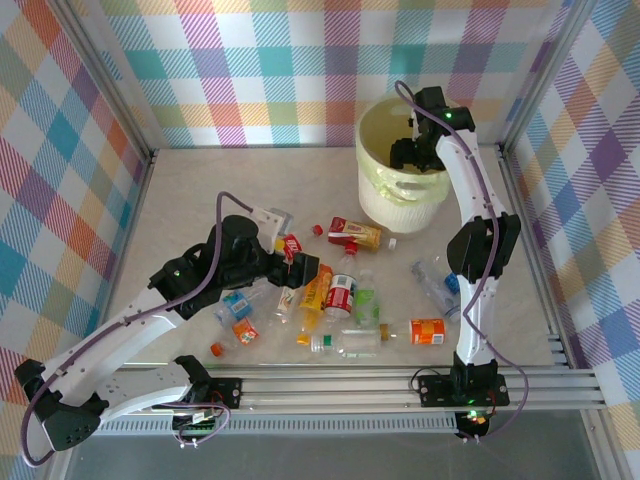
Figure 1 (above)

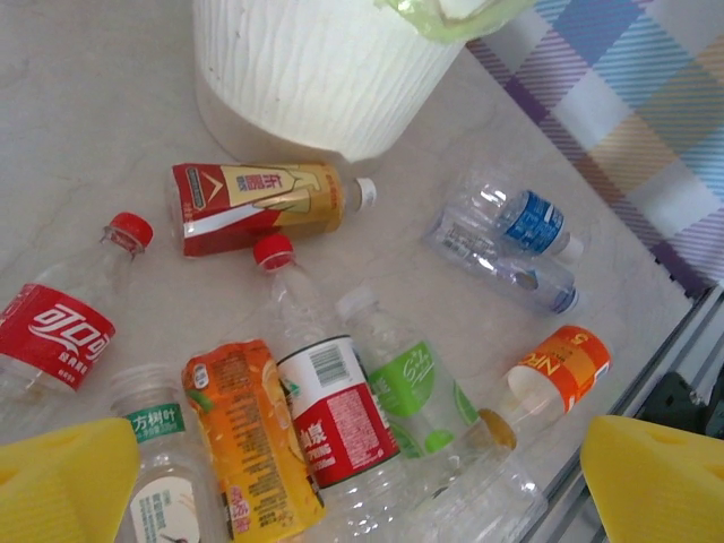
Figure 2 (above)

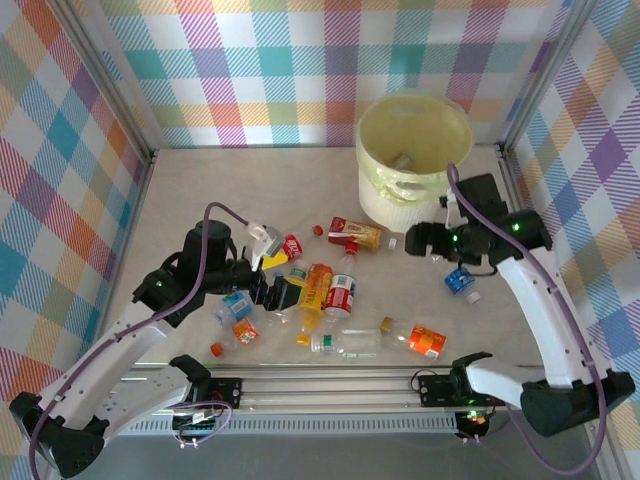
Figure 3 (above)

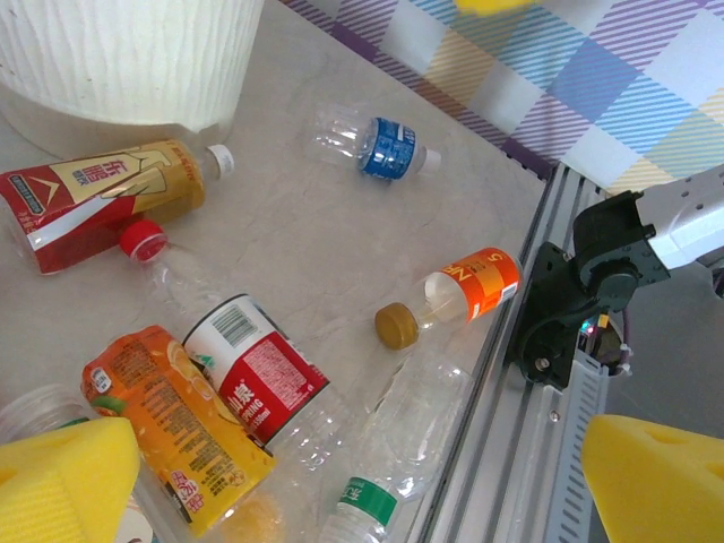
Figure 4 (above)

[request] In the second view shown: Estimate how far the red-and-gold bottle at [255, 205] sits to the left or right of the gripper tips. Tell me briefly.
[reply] Around 7.9 cm left.
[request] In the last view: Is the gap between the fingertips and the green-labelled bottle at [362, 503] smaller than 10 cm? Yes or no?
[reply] no
